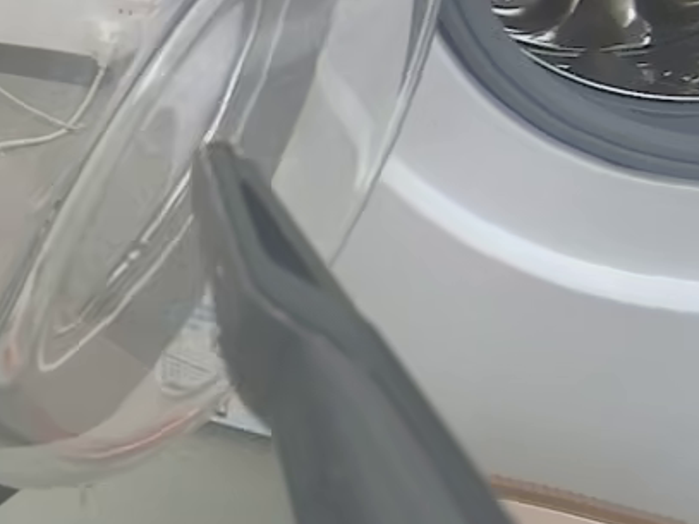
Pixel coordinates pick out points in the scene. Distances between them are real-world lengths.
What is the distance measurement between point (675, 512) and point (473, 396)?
0.159 metres

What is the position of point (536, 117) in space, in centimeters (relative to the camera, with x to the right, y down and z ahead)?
(10.6, -8.7, 55.8)

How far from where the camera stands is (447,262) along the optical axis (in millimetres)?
599

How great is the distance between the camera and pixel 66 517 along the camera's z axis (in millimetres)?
656

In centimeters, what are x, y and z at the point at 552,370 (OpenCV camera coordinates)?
(12.3, 6.7, 64.4)

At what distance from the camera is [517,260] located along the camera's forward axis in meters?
0.598

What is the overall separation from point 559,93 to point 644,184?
74mm

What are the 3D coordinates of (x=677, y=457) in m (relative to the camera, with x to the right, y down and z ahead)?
(0.203, 0.124, 0.680)

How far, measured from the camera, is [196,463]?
719 mm

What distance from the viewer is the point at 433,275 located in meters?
0.606

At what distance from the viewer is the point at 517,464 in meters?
0.702

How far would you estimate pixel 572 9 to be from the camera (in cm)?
89.8

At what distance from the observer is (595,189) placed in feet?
1.906

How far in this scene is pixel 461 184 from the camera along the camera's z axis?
1.918 ft
